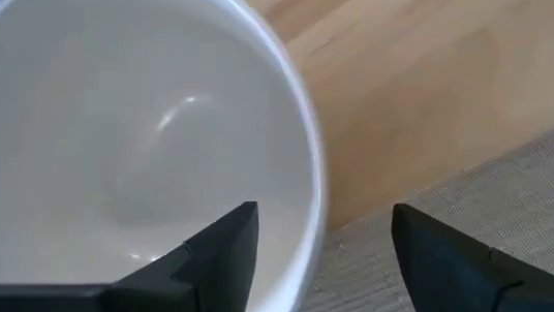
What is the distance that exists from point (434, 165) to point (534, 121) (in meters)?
0.050

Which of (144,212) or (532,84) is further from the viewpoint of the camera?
(144,212)

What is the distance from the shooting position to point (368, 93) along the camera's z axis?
176mm

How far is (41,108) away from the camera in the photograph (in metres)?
0.164

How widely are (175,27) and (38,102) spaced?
0.074 meters

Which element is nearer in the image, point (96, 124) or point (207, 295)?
point (207, 295)

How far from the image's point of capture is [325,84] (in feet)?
0.599

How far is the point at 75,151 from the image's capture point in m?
0.176

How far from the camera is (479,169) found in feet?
0.524

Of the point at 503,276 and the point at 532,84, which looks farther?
the point at 532,84

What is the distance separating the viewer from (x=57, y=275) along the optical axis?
0.163m

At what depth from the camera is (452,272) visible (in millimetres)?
70

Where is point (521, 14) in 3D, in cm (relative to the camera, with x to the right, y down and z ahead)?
(11.7, -6.8, 15.2)

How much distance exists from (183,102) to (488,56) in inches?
6.10

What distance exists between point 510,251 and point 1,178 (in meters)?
0.241

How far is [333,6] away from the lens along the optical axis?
18.0 centimetres

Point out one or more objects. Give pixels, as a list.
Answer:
- white bowl (304, 151)

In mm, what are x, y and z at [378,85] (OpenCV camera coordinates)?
(54, -37, 174)
